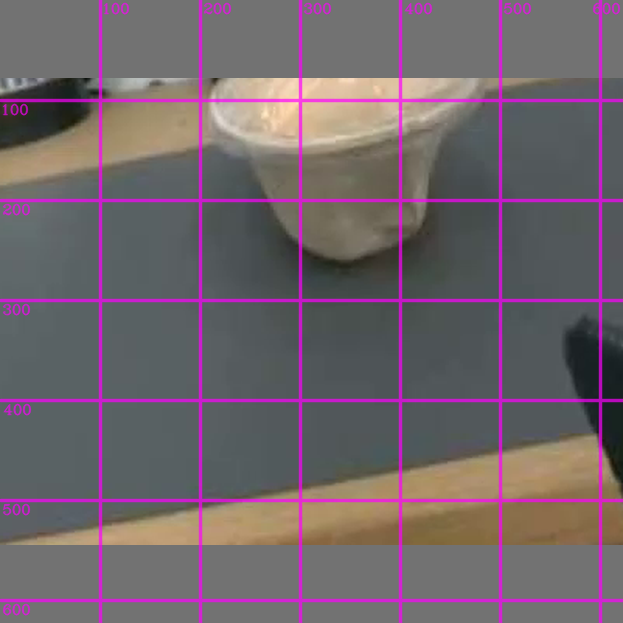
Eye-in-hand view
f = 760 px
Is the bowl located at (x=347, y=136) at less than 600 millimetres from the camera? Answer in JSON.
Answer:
{"answer": true}
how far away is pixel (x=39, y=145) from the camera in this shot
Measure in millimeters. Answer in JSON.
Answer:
{"answer_mm": 704}
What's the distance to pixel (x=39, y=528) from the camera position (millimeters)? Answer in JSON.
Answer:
{"answer_mm": 265}
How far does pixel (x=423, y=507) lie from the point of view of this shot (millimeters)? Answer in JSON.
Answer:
{"answer_mm": 260}
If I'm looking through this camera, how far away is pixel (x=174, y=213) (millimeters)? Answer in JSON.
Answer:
{"answer_mm": 507}
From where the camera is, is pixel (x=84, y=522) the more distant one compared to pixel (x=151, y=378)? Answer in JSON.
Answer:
{"answer": false}
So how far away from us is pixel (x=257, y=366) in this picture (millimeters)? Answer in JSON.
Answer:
{"answer_mm": 342}
